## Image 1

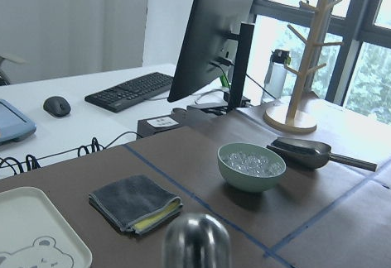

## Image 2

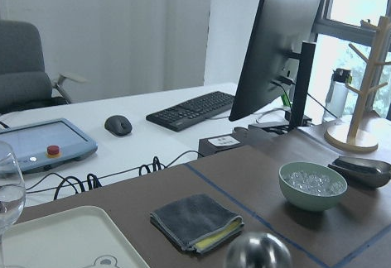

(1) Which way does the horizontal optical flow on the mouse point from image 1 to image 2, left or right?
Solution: Right.
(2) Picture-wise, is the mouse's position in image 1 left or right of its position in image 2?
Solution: Left.
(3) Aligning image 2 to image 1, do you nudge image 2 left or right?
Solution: Left.
